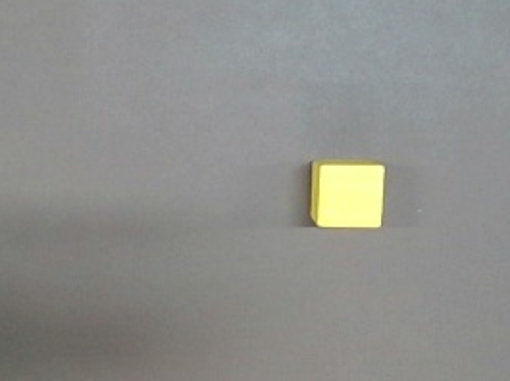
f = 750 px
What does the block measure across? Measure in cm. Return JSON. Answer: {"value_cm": 5.6}
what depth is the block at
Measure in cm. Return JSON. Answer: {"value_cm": 57.8}
